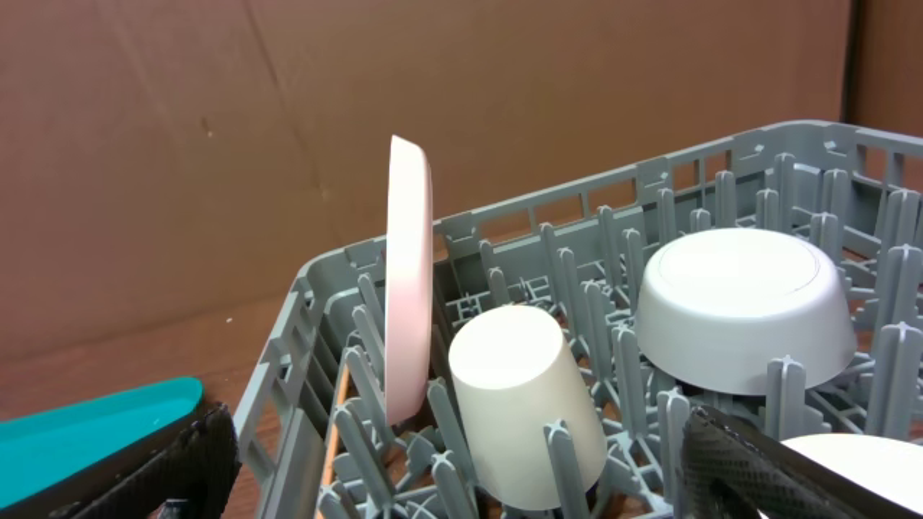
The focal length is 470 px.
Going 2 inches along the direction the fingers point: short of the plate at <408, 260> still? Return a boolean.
True

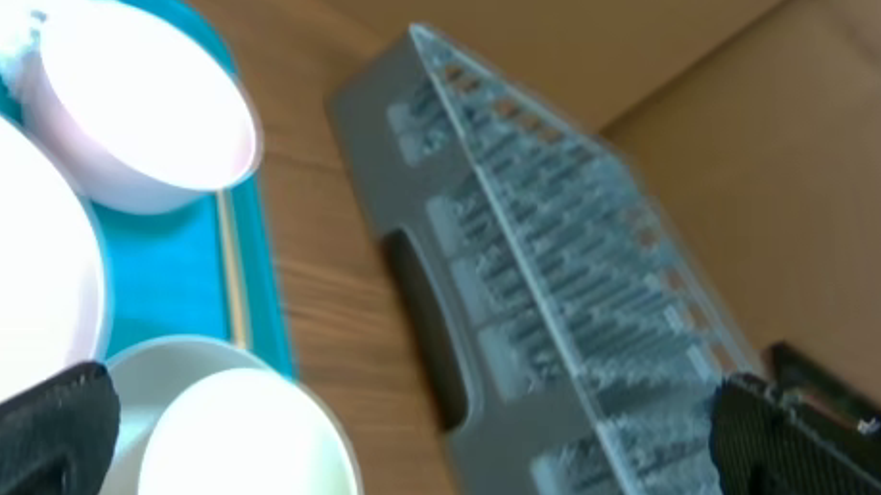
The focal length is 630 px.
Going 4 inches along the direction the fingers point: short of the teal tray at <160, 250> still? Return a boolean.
True

